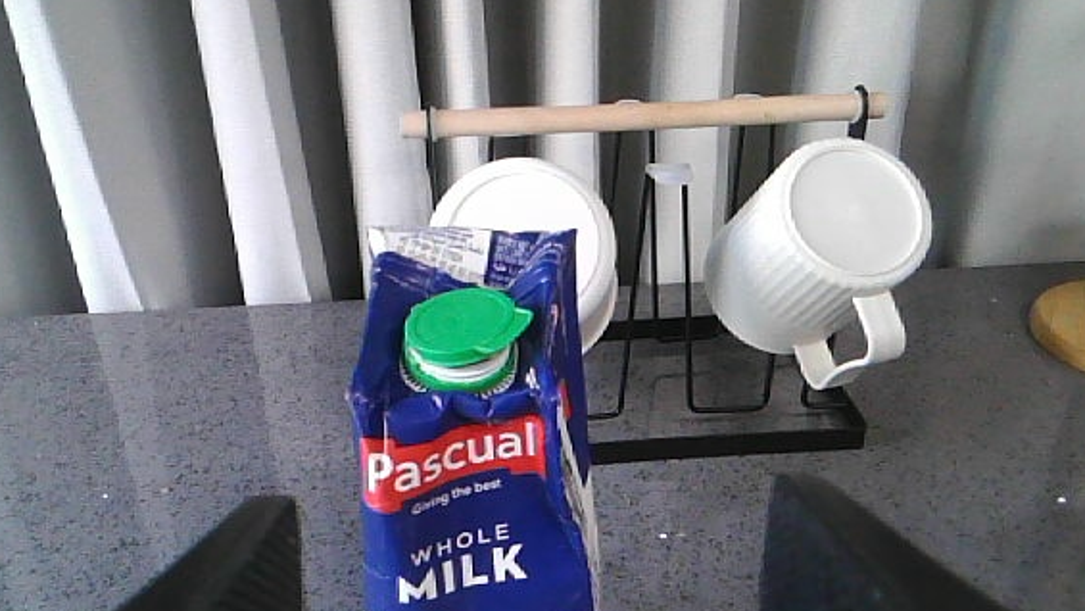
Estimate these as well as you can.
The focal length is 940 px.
- To pick up the cup @ (x=836, y=227), how wide is it across? In cm, please. Just the number.
= 11.2
- nearer the camera? the green cap or the cup @ (x=836, y=227)
= green cap
